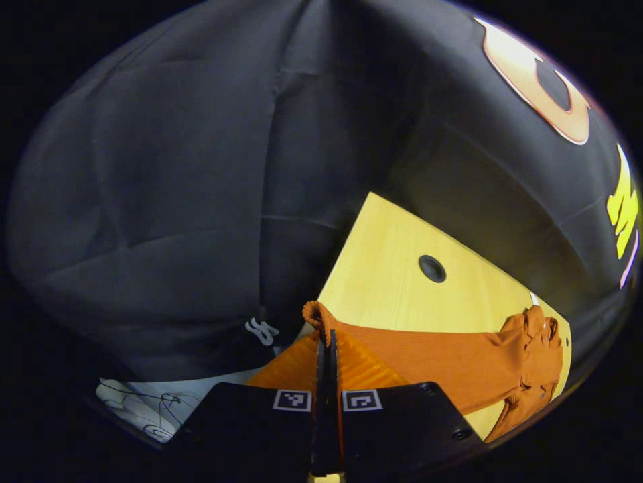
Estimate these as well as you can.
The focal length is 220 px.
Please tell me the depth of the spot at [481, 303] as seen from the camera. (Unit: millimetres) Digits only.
271

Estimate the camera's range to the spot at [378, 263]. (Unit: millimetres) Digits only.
262

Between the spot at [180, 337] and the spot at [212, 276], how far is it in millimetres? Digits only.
298

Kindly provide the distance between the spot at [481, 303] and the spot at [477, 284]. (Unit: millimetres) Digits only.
47

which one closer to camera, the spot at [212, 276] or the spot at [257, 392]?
spot at [257, 392]

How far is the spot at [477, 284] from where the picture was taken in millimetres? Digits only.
305

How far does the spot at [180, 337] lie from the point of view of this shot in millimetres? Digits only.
473

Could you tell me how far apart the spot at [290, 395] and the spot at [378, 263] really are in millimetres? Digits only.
219

